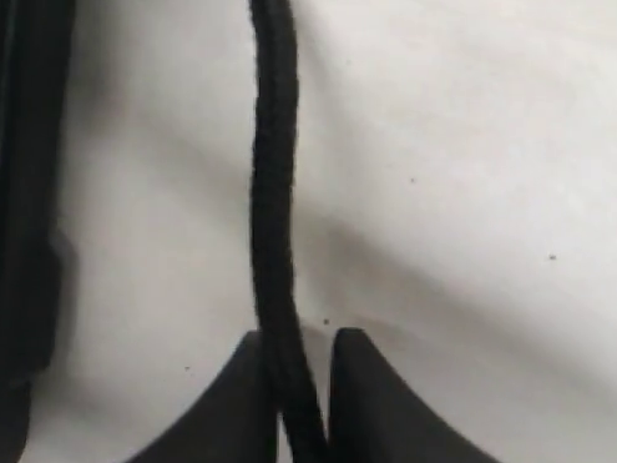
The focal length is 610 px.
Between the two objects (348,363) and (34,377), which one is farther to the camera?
(34,377)

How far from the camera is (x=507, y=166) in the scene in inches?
4.91

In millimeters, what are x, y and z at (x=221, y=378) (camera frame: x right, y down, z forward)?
(-14, 23, 95)

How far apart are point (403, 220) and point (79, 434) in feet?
0.306

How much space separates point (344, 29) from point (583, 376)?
0.087 m

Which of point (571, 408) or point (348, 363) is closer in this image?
point (348, 363)

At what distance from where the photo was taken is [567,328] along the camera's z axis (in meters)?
0.129

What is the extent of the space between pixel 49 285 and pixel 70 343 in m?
0.017

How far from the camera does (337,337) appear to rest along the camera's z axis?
0.114 m

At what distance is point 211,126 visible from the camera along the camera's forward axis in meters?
0.130

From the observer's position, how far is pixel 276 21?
4.70 inches

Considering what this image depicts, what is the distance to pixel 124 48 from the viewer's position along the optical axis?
129 millimetres

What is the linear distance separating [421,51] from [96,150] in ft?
0.236

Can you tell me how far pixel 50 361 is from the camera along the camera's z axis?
143mm

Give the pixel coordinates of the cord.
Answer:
(276, 184)

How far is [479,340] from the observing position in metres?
0.132

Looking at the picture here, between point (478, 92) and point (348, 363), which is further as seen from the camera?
point (478, 92)

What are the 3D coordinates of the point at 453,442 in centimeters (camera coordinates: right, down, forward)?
(1.8, 2.6, 7.7)
